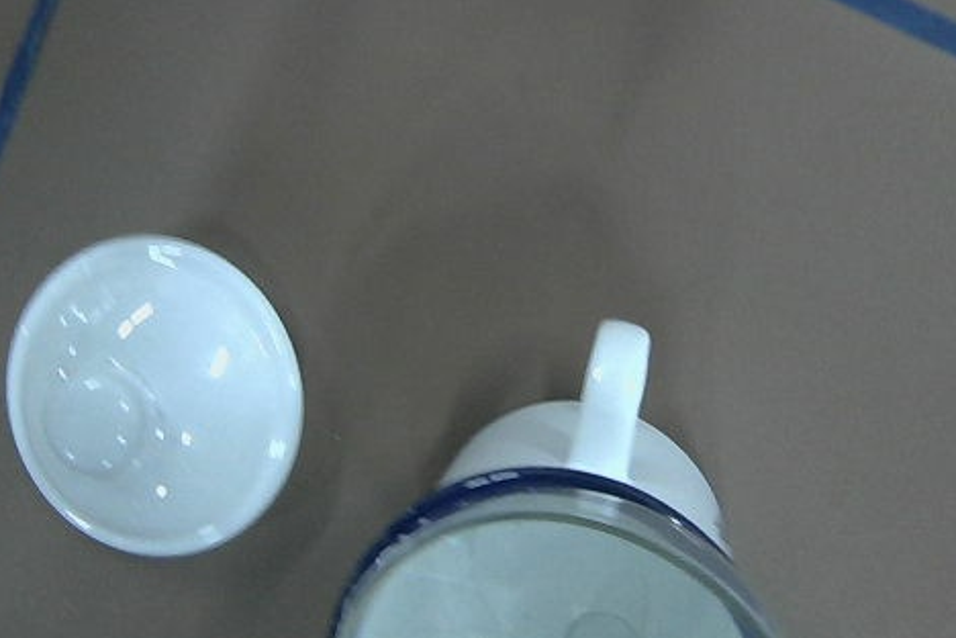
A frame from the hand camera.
the lid at <152, 379> depth (from camera):
32 centimetres.
estimated width of the lid at <152, 379>:
10 centimetres.
